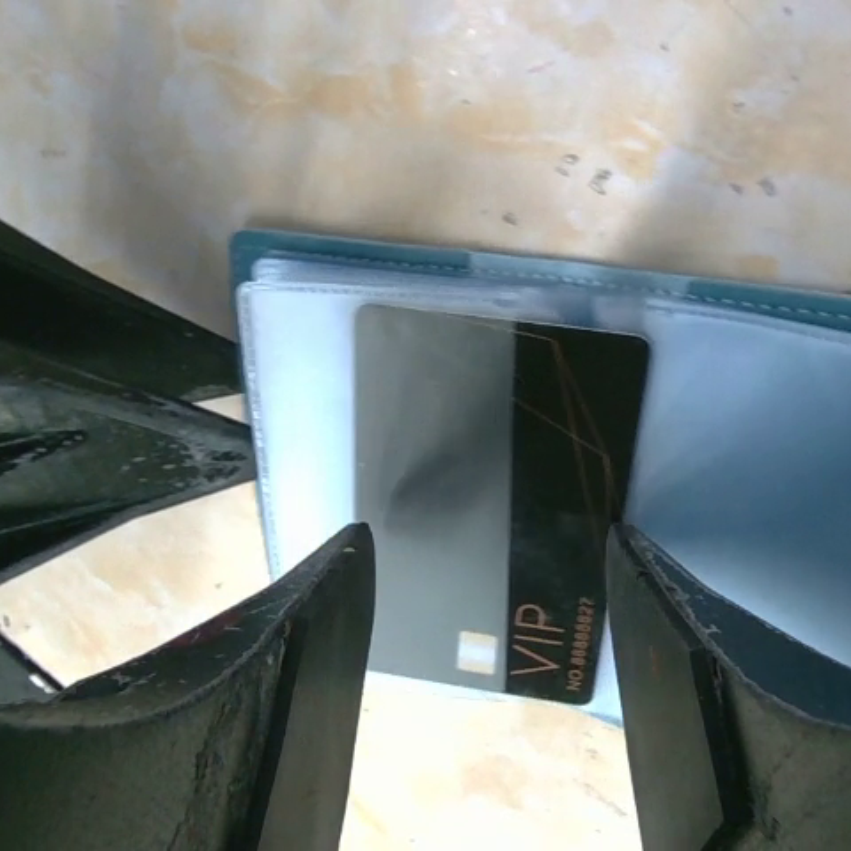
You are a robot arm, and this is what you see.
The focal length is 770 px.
### How far apart are the jaw tips and the thin credit card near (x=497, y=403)?
Options: 0.6cm | 2.6cm | 1.6cm | 1.0cm
2.6cm

